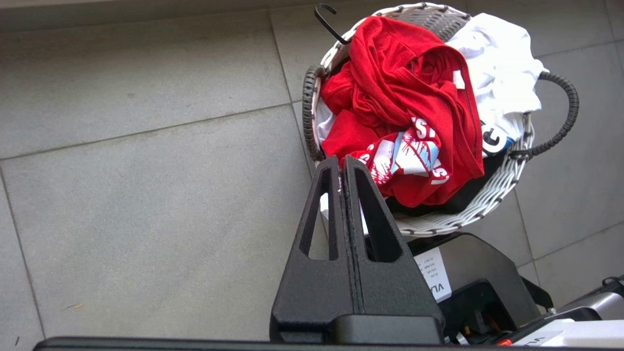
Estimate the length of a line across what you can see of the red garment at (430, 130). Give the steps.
Real size ≈ 24.0 cm
Edges: (342, 67), (482, 167)
Size in the image = √((482 - 342)² + (167 - 67)²) = 172 px
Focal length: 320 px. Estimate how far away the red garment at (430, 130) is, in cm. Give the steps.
Depth = focal length × real size / size in the image = 320 × 24.0 / 172 = 44.7 cm
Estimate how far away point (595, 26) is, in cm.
107.5
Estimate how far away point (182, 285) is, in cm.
69.1
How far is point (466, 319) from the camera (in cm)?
58.0
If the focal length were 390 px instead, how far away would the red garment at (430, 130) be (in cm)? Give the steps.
Depth = focal length × real size / size in the image = 390 × 24.0 / 172 = 54.4 cm
